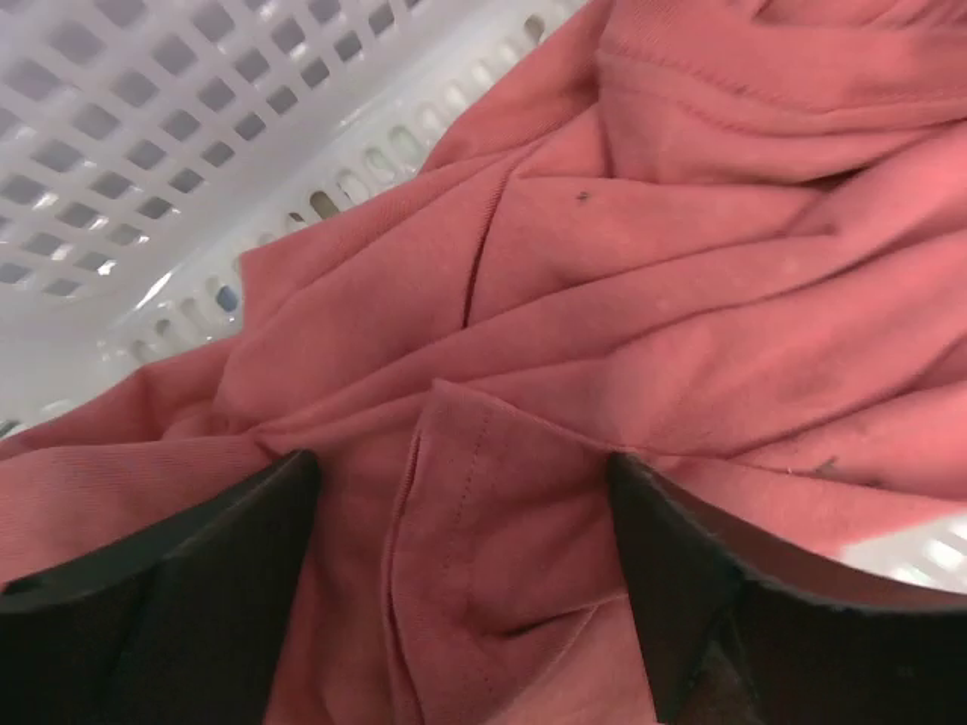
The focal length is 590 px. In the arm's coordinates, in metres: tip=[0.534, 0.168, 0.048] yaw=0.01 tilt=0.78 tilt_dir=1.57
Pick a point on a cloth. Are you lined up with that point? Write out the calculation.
Cloth: pixel (680, 249)
Spot straight below the gripper: (460, 464)
Gap right in the picture ≈ 0.052 m
Gap up in the picture ≈ 0.052 m
Picture right, in the arm's axes = (cos(yaw), sin(yaw)) = (cos(0.01), sin(0.01)) = (1.000, 0.010)
Picture up, in the arm's axes = (-sin(yaw), cos(yaw)) = (-0.010, 1.000)
Move = gap right * picture right + gap up * picture up = 0.052 * (1.000, 0.010) + 0.052 * (-0.010, 1.000) = (0.051, 0.053) m
New position = tip + move = (0.534, 0.168) + (0.051, 0.053) = (0.585, 0.221) m
Distance to move = sqrt(0.051^2 + 0.053^2) = 0.074 m
Lined up (within 0.02 m)? 0.074 >= 0.02, so no
